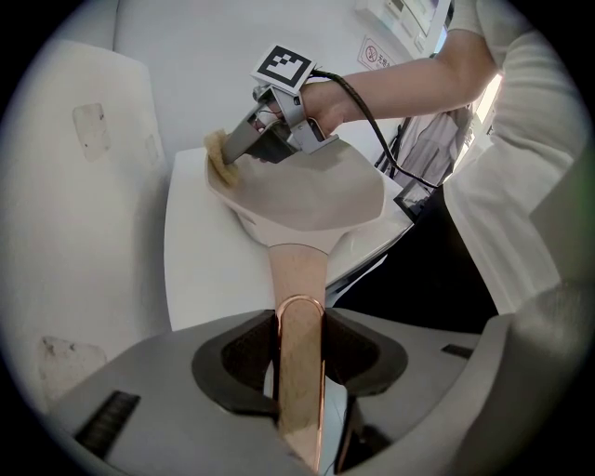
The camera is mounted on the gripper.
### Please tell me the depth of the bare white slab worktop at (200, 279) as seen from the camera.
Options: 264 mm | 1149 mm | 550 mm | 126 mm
126 mm

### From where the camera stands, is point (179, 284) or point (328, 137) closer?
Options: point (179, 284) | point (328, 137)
point (179, 284)

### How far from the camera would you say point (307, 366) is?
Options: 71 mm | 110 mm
71 mm

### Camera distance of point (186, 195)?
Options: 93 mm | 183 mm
183 mm

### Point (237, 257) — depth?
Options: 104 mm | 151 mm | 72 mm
151 mm

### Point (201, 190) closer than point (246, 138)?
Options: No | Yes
No

